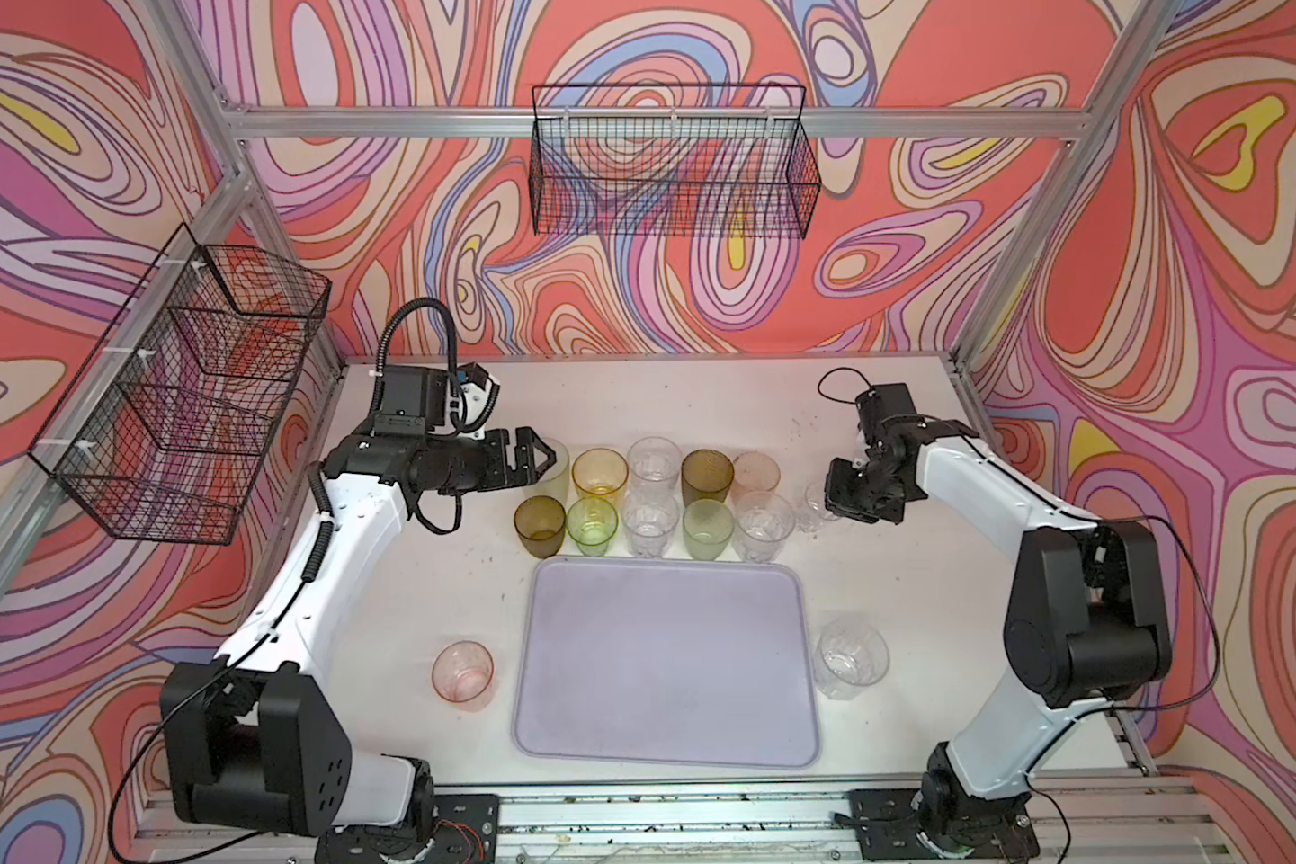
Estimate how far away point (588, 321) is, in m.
1.216
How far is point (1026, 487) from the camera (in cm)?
57.2
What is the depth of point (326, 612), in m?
0.463
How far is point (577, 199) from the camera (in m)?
1.029
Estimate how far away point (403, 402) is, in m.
0.636
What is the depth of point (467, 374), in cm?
75.2
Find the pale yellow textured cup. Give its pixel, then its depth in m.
(558, 483), 0.943 m
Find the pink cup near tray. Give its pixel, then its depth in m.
(463, 672), 0.863 m
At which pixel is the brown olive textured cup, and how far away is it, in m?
(706, 472), 0.997 m
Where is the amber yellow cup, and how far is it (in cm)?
(596, 473), 98.8 cm
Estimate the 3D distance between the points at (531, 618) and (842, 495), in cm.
44.9
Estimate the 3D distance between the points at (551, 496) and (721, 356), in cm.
48.8
